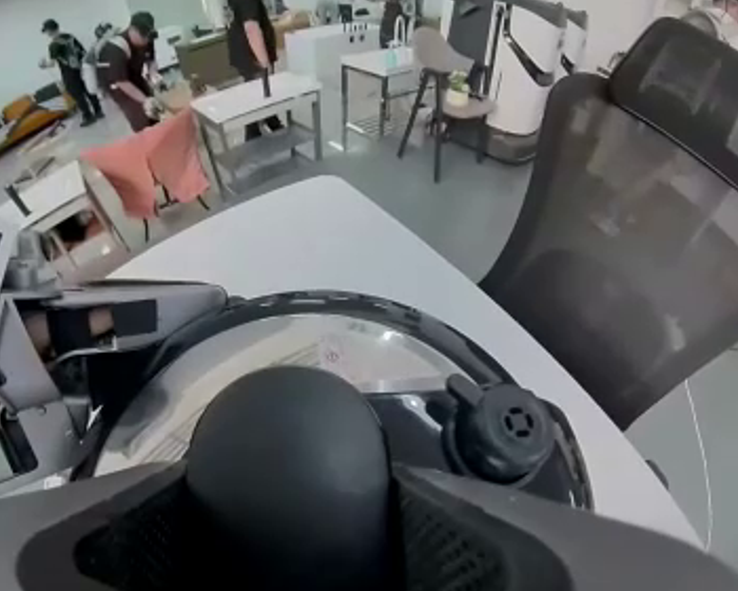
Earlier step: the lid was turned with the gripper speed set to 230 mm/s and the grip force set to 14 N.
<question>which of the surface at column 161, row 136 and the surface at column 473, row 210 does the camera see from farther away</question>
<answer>the surface at column 473, row 210</answer>
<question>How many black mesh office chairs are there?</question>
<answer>One</answer>
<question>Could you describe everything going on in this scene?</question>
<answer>A round appliance with a shiny lid and black fittings sits on a white table, seen close up between dark gripper parts. A black mesh office chair stands to the right. Behind are people in dark clothes, small white tables, a chair draped with a salmon-coloured cloth and a tall white and black machine.</answer>
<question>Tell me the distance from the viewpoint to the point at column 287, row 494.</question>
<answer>about 81mm</answer>
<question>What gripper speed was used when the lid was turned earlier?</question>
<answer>230 mm/s</answer>
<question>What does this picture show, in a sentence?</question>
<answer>It shows a close view of a round, shiny-lidded appliance with black fittings on a white table, in a busy room with people and furniture behind.</answer>
